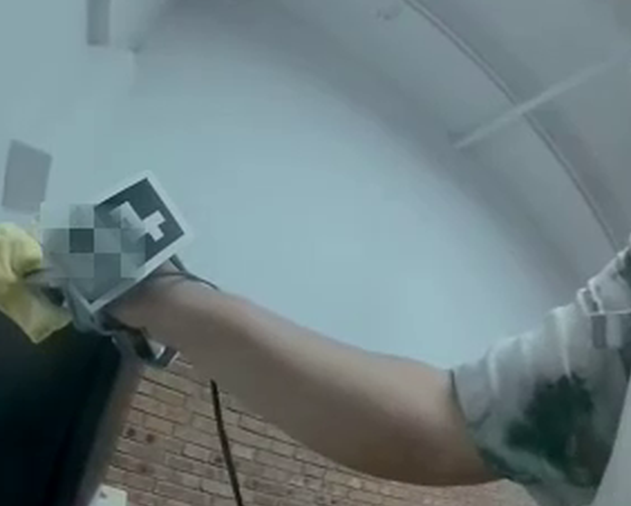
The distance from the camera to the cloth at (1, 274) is 10 inches.
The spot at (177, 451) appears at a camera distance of 41 inches.
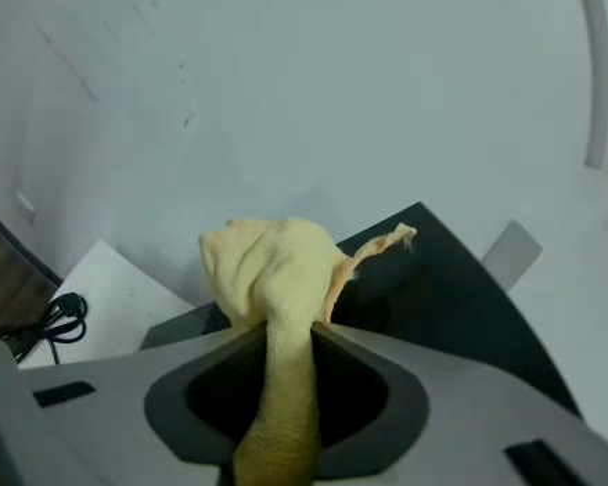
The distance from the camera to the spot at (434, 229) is 6 inches.
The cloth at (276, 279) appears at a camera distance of 4 inches.
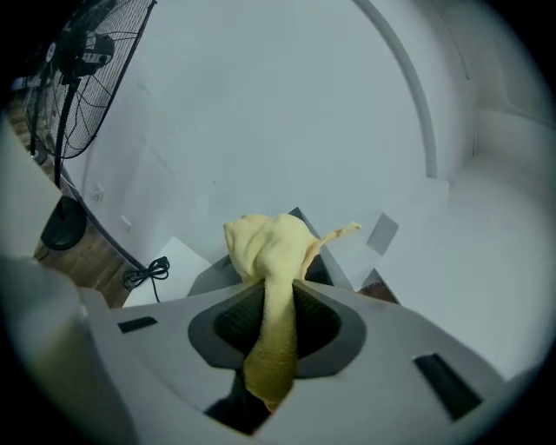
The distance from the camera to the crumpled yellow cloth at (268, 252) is 4 inches.
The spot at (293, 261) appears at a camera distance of 4 inches.
